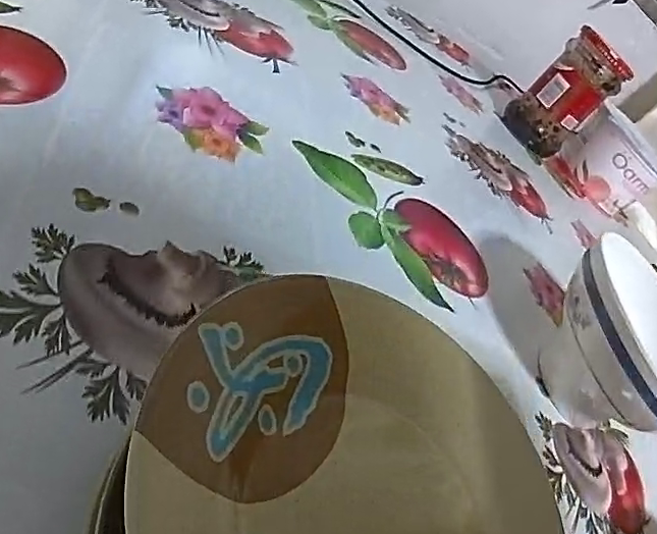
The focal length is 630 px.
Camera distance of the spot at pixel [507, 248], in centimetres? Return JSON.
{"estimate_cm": 40.2}
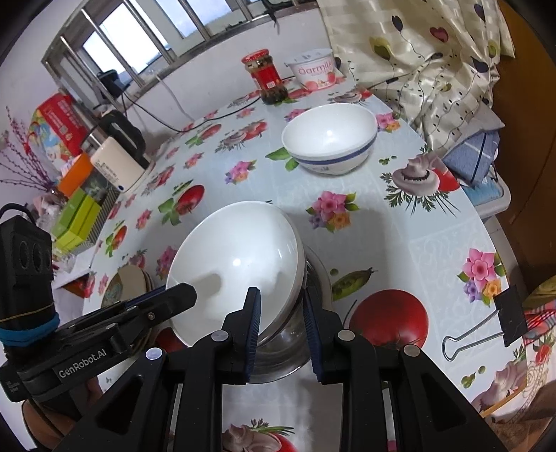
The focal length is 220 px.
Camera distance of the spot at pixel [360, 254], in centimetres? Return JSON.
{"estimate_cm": 19.2}
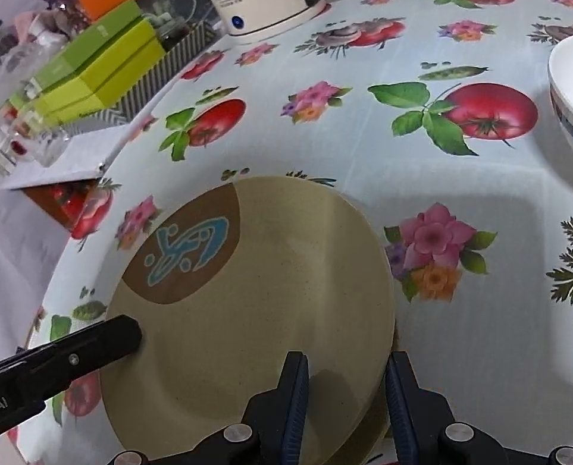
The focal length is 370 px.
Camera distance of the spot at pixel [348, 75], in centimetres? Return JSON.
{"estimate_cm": 29.8}
